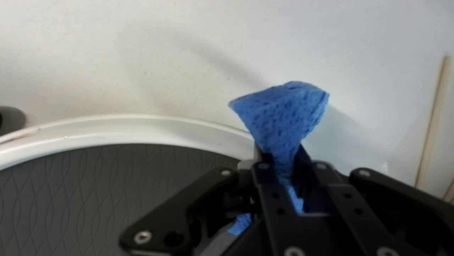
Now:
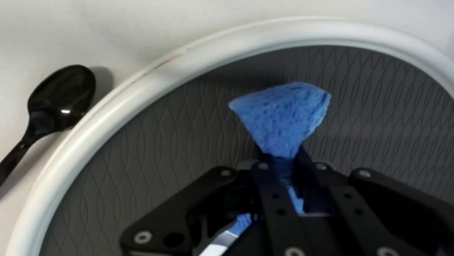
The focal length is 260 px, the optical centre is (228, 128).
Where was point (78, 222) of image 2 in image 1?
out of view
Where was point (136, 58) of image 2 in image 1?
[53, 111]
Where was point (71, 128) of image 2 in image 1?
out of view
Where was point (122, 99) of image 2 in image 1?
[13, 148]
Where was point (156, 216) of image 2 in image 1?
on the gripper
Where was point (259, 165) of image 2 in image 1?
on the gripper
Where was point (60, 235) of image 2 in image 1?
out of view
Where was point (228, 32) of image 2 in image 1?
[139, 118]
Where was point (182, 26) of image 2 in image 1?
[104, 98]
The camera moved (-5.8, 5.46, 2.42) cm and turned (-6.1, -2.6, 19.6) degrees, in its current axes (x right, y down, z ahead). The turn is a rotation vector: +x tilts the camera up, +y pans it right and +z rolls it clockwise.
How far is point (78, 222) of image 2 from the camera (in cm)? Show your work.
In image 1: out of view, so can't triangulate
Estimated depth ~ 17.5 cm
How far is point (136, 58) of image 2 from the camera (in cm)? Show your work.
In image 1: (53, 111)
Lens distortion: small
With the camera's turn undone = (53, 111) rotated by (6.1, 2.6, -19.6) degrees = (69, 141)
Shift in y = 141 - 58 = 83 px
Pixels from centre = 141 - 128 = 13 px
Depth = (focal length * move down - pixels from centre * move ahead) / shift = (260 * 5.46 - 13 * 2.42) / 83 = (1419.6 - 31.46) / 83 = 1388.14 / 83 = 16.7 cm
